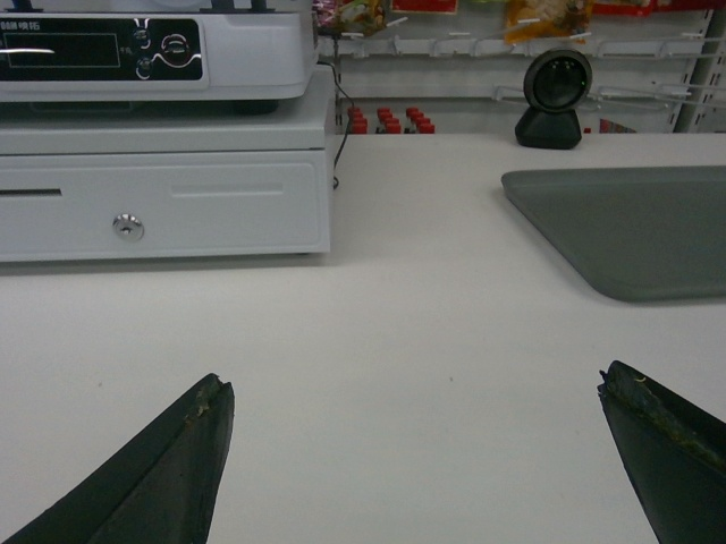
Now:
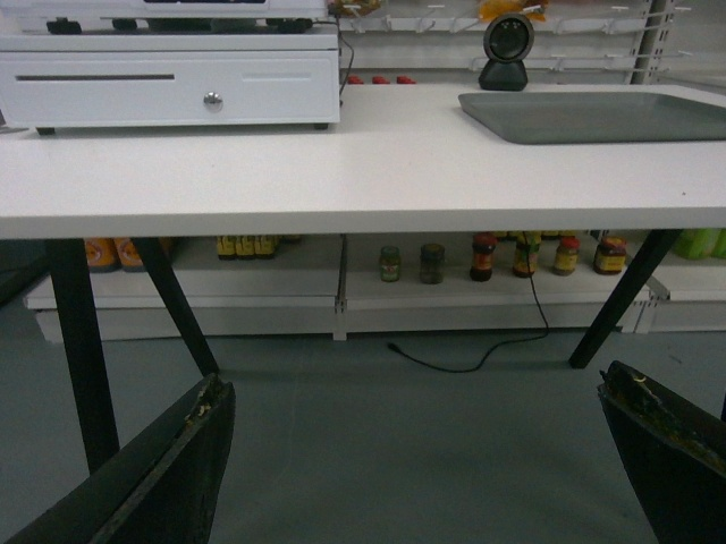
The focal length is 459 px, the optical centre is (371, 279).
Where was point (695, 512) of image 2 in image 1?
on the gripper
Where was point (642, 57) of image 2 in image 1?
[696, 87]
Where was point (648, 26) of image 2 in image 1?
[704, 53]
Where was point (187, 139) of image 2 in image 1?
[90, 285]
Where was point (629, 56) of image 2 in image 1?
[680, 83]
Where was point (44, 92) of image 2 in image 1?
out of view
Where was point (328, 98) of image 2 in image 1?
[311, 218]
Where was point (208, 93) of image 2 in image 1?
[118, 215]
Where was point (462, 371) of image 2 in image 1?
hidden
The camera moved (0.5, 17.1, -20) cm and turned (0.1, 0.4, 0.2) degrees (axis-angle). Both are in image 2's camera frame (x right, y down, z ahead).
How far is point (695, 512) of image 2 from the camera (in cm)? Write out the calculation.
Same point in image 1: it moves with the camera, so can't triangulate
Estimated depth ≈ 7.6 cm
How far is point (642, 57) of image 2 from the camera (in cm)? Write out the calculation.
Same point in image 1: (696, 87)
Lens distortion: small
Without the rotation = (696, 87) rotated by (-0.1, -0.4, -0.2) degrees = (690, 88)
Parallax in x = 690 − 642 = 48 px
Pixels from centre = 690 − 371 = 319 px
Depth = (focal length × move right − pixels from centre × move ahead) ÷ parallax = (459 × 0.5 − 319 × (-20)) ÷ 48 = (229.5 − (-6380)) ÷ 48 = 6609.5 ÷ 48 = 137.7 cm
